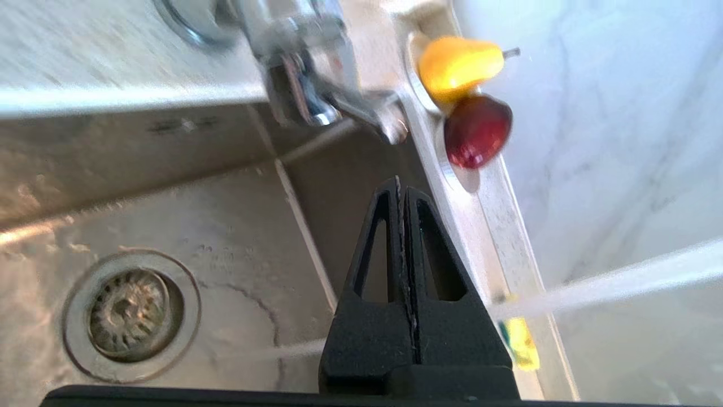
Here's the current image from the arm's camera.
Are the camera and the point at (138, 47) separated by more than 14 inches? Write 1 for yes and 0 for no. 0
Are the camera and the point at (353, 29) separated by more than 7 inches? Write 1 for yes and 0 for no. 1
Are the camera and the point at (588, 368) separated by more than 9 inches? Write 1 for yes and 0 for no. 1
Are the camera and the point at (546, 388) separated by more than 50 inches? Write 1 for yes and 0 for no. 0
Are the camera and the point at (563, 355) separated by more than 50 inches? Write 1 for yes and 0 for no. 0
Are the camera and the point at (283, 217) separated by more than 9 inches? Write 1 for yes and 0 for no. 1
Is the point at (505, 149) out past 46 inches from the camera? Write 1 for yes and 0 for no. 0
